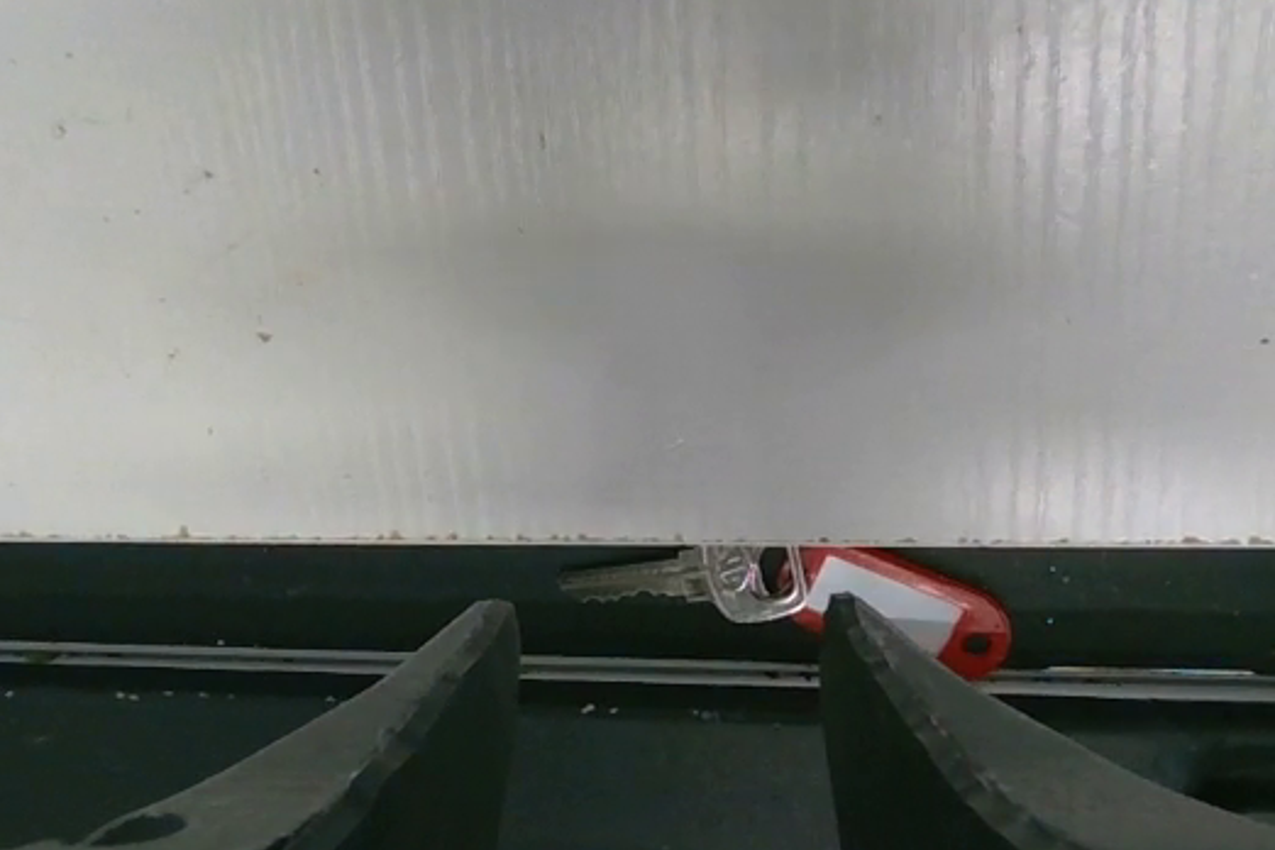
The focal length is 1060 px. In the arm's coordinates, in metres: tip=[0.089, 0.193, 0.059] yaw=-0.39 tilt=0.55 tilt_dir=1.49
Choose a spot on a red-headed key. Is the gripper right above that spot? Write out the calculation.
Red-headed key: pixel (944, 614)
Going straight down, the gripper lands at: (714, 502)
Error right in the image ≈ 0.043 m
Error up in the image ≈ -0.022 m
Image right, in the arm's axes = (cos(yaw), sin(yaw)) = (cos(-0.39), sin(-0.39)) = (0.925, -0.380)
Image up, in the arm's axes = (-sin(yaw), cos(yaw)) = (0.380, 0.925)
Move = error right × image right + error up × image up = 0.043 × (0.925, -0.380) + (-0.022) × (0.380, 0.925) = (0.031, -0.037) m
New position = tip + move = (0.089, 0.193) + (0.031, -0.037) = (0.120, 0.156) m
Distance to move = √(0.031² + (-0.037)²) = 0.048 m
Lined up (within 0.02 m)? 0.048 ≥ 0.02, so no
